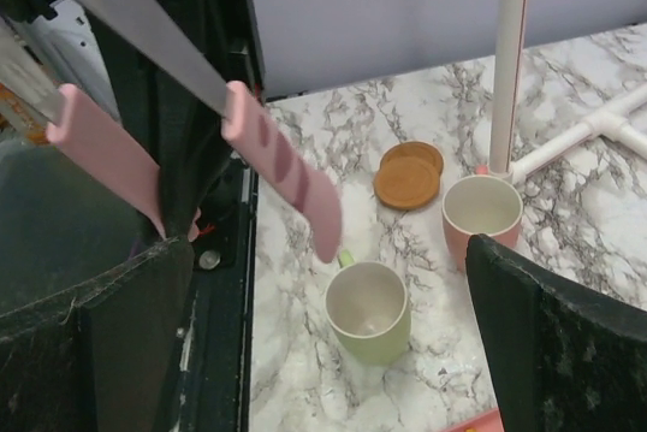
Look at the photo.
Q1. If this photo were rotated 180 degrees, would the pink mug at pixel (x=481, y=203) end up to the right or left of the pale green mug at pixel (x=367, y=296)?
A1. Left.

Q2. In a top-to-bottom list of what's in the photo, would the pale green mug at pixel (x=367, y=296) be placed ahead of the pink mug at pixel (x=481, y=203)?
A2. No.

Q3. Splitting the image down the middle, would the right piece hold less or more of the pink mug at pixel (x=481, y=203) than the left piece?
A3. More.

